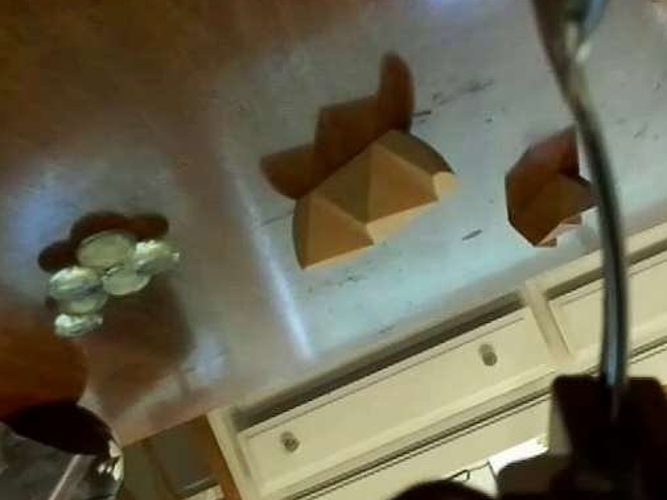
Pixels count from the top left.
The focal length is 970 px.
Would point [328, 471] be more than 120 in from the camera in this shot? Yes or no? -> no
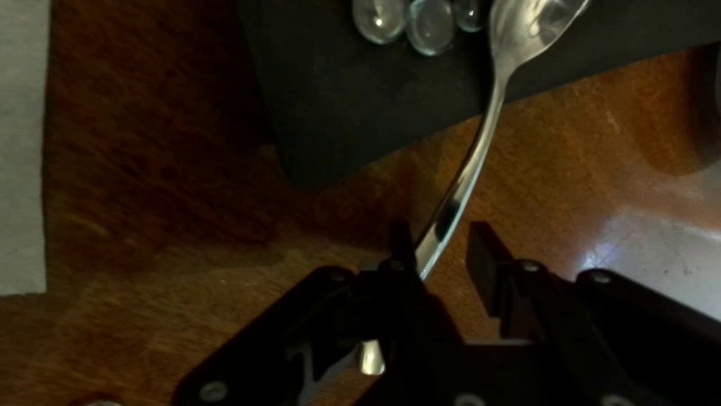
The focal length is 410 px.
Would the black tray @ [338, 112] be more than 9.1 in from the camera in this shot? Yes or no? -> no
